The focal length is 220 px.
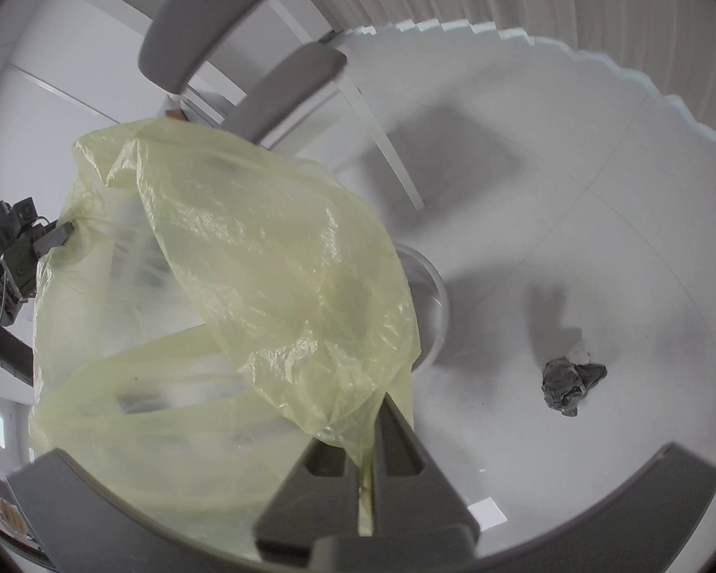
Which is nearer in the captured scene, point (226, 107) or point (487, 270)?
point (487, 270)

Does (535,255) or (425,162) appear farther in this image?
(425,162)

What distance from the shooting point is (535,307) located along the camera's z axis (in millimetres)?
398

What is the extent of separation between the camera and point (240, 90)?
111.8 centimetres

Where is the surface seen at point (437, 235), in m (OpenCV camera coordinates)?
(0.208, -0.132, 0.553)

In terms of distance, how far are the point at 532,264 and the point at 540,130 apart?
42.5cm

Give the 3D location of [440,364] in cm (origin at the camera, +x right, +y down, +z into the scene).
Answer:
(18.7, 17.9, 48.2)

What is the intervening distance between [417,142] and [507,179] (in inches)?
13.15

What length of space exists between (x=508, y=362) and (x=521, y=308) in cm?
11.9

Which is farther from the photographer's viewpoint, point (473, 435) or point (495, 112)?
point (495, 112)

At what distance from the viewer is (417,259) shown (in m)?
0.318

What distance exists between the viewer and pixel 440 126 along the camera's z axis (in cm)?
62.0

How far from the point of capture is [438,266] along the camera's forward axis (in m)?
0.535

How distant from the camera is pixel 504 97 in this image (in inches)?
20.21

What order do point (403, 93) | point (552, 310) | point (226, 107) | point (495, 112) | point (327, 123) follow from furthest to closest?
point (226, 107), point (327, 123), point (403, 93), point (495, 112), point (552, 310)

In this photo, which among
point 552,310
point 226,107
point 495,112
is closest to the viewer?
point 552,310

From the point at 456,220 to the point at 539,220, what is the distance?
0.683 feet

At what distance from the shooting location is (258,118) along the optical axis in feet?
0.923

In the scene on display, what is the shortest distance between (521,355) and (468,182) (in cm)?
45.3

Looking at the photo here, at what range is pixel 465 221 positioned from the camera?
519 mm

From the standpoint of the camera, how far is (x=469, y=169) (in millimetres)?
540

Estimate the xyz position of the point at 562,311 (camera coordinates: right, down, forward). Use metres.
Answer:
(0.428, 0.057, 0.364)

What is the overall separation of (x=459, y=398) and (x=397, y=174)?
1.711 ft
